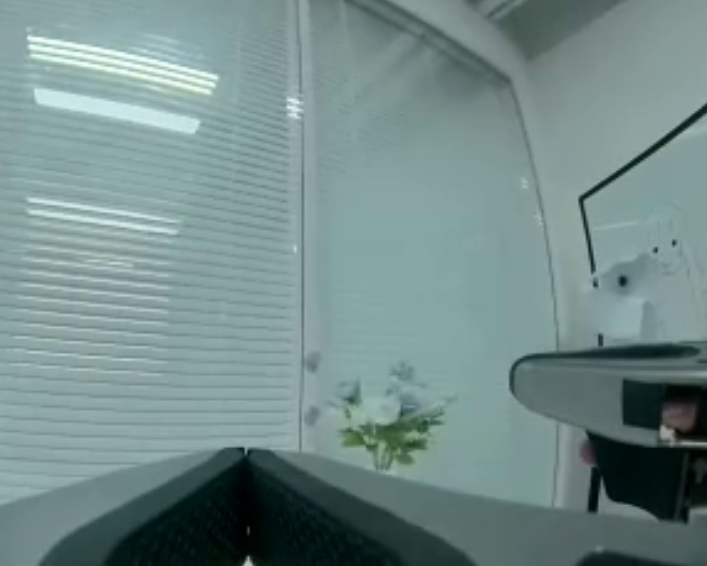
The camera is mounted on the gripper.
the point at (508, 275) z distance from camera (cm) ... 125.9
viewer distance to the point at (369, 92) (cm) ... 102.0
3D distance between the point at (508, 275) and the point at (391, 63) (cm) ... 77.8
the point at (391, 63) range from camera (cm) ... 111.8
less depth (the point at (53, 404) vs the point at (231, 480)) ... point at (231, 480)
